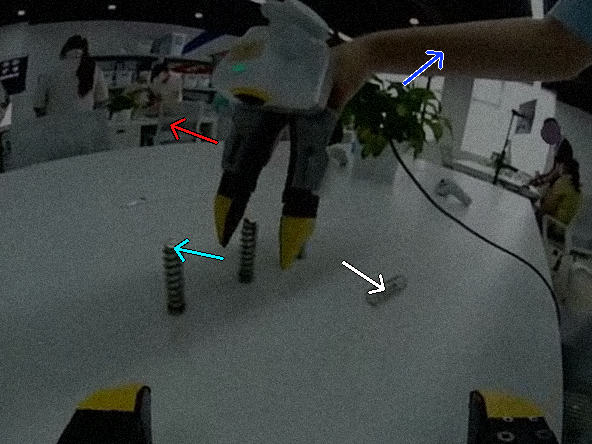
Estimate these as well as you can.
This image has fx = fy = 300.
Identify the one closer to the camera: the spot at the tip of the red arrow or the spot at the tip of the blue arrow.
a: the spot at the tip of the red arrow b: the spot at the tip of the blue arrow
b
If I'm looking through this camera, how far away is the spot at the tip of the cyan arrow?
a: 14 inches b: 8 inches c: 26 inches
b
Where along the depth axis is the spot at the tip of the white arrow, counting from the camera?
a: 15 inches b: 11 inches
b
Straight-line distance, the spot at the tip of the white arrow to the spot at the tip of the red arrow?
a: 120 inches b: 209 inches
a
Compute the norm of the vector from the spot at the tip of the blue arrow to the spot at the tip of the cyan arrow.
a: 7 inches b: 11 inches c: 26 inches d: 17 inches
b
